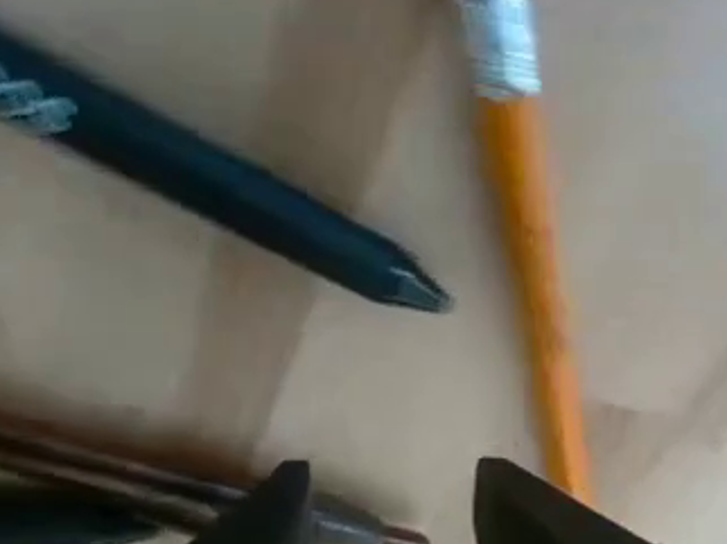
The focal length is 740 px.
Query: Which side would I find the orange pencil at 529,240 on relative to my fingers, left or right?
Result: right
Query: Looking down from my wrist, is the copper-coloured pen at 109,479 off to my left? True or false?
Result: True.
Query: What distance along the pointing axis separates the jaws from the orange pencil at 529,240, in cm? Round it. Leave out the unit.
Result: 2
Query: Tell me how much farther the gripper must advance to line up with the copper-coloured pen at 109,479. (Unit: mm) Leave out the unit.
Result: 14
